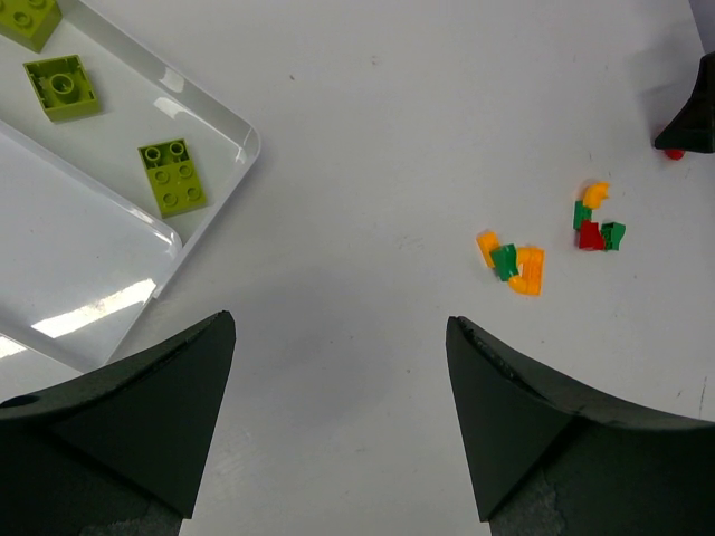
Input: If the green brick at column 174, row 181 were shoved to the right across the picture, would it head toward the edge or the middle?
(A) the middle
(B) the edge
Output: (A)
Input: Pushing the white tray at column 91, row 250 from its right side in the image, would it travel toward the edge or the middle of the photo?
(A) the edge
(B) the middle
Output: (A)
